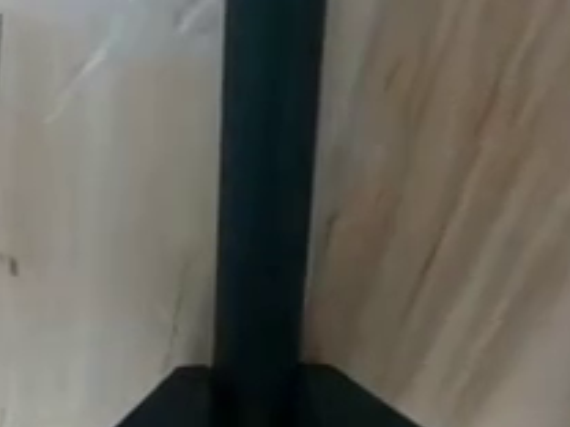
[INFO] measured distance the spot at (12, 362) to the dark pen @ (267, 162): 0.041 meters
[INFO] lens-to-spot at (543, 395) distance: 0.105 meters
[INFO] the spot at (39, 357) camera range: 0.104 meters
[INFO] depth to the dark pen @ (267, 162): 0.091 meters
[INFO] distance between the spot at (543, 395) and the spot at (459, 398): 0.009 meters
[INFO] the spot at (459, 398) range from camera: 0.105 meters
[INFO] the spot at (291, 45) distance to camera: 0.088 meters
